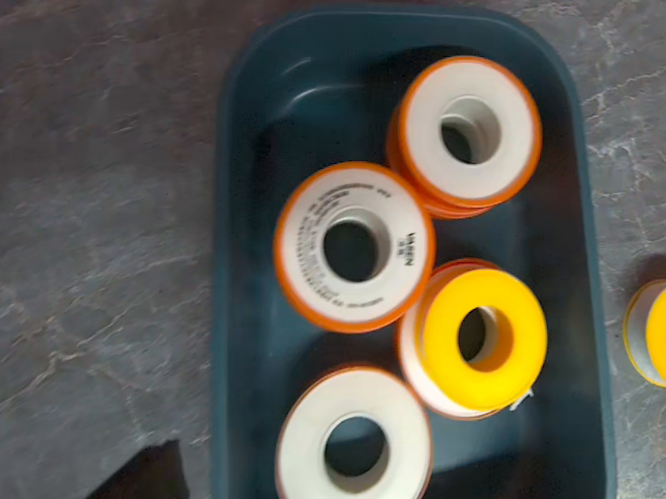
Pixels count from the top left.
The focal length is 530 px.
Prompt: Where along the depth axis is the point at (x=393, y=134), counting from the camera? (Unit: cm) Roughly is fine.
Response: The camera is 25 centimeters from the point at (x=393, y=134).

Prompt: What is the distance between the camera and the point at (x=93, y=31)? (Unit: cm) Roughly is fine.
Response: Around 29 centimeters.

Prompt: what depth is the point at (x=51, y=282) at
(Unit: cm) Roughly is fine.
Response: 29 centimeters.

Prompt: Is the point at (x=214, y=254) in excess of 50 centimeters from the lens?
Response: Nope.

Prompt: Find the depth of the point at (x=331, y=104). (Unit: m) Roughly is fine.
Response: 0.29 meters, roughly.

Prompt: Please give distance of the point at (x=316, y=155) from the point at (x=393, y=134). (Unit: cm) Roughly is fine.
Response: About 5 centimeters apart.

